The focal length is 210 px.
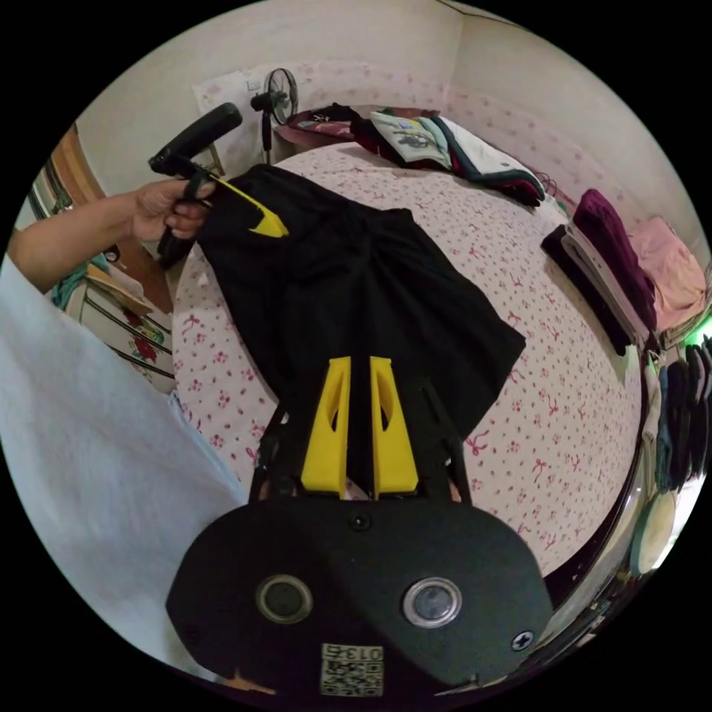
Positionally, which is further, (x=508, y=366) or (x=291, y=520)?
(x=508, y=366)

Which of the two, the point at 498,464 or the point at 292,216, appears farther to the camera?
the point at 292,216

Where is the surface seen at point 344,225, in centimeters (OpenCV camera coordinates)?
(-2.1, -21.1, 28.1)

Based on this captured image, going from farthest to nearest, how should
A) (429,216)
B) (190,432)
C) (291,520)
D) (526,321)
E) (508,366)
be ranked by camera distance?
(429,216) > (526,321) > (508,366) > (190,432) > (291,520)

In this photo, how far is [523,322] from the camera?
0.259m

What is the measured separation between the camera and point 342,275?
247mm

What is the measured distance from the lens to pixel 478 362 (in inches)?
8.84

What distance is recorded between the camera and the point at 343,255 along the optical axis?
259mm

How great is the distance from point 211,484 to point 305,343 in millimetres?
190

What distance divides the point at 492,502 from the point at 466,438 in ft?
0.297

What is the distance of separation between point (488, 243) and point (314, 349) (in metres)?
0.381

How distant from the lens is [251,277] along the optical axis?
0.783 feet

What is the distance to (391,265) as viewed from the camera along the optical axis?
0.259 metres

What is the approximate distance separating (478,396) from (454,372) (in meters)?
0.041

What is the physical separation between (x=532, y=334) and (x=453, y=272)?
0.160m

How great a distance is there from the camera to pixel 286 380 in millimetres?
207

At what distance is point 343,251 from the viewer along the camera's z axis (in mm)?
262

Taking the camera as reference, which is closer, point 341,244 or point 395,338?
point 395,338

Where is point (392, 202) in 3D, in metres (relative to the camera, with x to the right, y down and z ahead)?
(0.069, -0.312, 0.336)

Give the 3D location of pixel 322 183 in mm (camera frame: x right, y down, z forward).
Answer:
(-77, -392, 356)

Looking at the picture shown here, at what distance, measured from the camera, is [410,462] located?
0.065 meters

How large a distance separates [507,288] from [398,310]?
0.700 ft

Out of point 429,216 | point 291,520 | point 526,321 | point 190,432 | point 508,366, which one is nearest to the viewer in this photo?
point 291,520
